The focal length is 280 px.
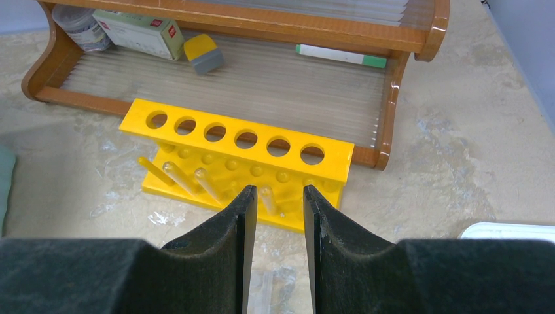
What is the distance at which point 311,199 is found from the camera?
120 mm

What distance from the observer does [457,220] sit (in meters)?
0.310

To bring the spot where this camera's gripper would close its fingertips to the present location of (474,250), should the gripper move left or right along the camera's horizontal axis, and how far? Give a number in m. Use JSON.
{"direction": "right", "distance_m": 0.025}

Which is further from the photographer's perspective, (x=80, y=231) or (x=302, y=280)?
(x=80, y=231)

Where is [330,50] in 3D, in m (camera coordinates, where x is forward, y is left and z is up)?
(0.386, -0.065, 0.152)

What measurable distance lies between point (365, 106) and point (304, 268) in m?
0.219

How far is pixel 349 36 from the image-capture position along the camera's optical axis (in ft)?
0.727

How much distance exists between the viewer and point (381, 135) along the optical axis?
32.3 centimetres

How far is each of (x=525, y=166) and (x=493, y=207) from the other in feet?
0.233

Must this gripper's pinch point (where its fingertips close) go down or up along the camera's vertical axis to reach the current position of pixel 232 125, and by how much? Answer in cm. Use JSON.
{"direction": "up", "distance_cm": 4.9}

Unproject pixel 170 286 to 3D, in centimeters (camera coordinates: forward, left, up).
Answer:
(4.4, 1.8, -2.0)

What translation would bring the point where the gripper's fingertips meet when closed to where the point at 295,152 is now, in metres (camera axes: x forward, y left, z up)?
(0.106, -0.013, 0.023)

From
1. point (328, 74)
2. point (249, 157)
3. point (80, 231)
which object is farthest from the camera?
point (328, 74)

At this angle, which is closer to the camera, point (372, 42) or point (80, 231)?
point (372, 42)

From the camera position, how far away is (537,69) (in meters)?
0.402

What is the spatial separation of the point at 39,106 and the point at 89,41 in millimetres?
122

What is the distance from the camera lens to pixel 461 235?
0.287 metres

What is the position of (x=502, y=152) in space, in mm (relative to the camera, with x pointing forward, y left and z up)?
(339, -267, 10)

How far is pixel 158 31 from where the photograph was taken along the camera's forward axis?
357 mm

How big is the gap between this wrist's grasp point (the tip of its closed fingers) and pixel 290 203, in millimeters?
169

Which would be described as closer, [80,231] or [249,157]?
[249,157]

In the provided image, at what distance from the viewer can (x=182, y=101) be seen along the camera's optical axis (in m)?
0.393

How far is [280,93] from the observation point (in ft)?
1.284

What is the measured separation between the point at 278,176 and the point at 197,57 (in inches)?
7.87

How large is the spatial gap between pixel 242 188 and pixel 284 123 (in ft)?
0.342

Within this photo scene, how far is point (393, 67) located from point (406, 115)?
67mm

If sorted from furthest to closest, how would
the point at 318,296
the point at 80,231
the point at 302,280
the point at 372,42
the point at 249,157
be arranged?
the point at 80,231
the point at 302,280
the point at 249,157
the point at 372,42
the point at 318,296
